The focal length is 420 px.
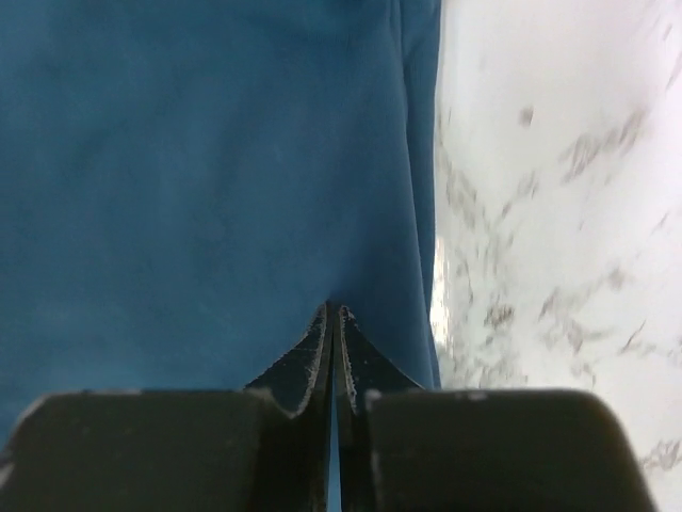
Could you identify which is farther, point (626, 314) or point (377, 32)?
point (626, 314)

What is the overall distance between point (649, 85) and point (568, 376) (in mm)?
121

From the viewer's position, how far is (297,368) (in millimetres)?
90

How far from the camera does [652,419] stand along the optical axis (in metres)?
0.179

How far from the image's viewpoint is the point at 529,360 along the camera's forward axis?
179 mm

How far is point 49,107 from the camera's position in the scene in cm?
16.9

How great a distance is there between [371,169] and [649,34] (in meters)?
0.118

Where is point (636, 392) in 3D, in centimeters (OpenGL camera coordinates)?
(12.9, -5.8, -17.8)

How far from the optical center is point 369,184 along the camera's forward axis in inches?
6.30

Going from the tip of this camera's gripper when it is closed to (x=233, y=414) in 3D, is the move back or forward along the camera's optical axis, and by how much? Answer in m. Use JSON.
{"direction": "back", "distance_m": 0.116}

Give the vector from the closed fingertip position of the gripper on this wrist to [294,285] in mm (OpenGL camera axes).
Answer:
(-16, 9, -23)

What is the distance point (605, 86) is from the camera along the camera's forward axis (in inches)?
6.35

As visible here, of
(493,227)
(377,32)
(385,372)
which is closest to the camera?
(385,372)

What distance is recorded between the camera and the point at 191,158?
16.7 centimetres

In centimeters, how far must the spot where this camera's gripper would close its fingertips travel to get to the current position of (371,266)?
2.7

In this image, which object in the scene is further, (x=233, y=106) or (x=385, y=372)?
(x=233, y=106)

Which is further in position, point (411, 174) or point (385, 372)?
point (411, 174)

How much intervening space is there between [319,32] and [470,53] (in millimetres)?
60

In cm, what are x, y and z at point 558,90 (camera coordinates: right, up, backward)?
(8.7, 6.6, -16.3)

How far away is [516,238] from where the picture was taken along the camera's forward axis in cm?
17.2

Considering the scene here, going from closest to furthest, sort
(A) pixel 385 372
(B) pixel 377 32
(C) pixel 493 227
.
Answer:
(A) pixel 385 372, (B) pixel 377 32, (C) pixel 493 227

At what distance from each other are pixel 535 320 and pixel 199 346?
0.144m

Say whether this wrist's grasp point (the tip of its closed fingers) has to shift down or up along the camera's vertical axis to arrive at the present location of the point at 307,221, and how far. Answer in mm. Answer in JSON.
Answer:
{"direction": "up", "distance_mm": 35}

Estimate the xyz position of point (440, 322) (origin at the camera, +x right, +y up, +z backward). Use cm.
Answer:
(4.4, -2.8, -18.0)

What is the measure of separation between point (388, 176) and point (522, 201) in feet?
0.191

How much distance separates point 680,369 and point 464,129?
0.137 meters

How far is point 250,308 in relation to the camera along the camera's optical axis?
176mm
